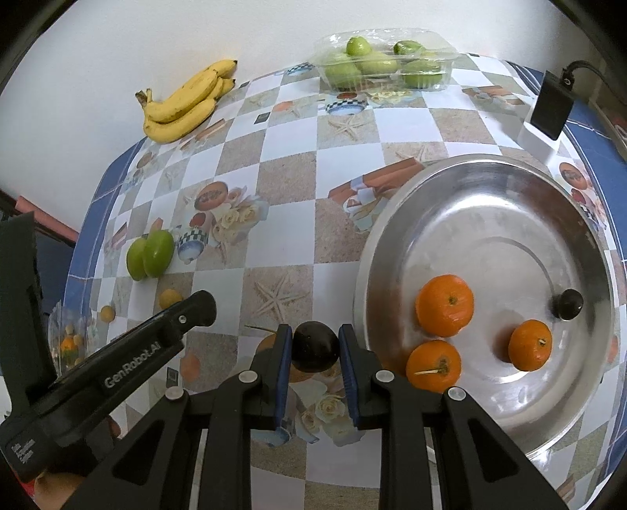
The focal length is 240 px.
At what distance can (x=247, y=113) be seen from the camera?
0.299 m

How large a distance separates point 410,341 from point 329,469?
12.1 cm

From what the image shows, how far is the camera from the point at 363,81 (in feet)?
0.764

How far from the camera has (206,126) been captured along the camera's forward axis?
33.0 centimetres

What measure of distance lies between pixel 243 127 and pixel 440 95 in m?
0.268

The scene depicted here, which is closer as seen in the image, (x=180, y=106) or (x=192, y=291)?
(x=192, y=291)

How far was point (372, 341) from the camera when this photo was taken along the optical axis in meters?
0.138

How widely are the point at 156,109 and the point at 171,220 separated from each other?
25.4 cm

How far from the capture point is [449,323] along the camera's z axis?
0.125 meters

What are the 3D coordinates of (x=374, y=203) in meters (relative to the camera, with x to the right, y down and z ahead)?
(0.052, -0.056, 0.195)

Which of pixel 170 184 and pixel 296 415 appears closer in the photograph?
pixel 296 415

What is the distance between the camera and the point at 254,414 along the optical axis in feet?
0.207

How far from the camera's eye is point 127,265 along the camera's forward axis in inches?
9.45

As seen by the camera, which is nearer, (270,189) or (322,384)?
(322,384)

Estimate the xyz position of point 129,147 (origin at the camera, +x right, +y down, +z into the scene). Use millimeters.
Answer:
(-519, -347, 466)

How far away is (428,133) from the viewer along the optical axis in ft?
0.654

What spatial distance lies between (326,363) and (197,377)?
0.156 metres

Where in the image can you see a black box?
(553, 104)
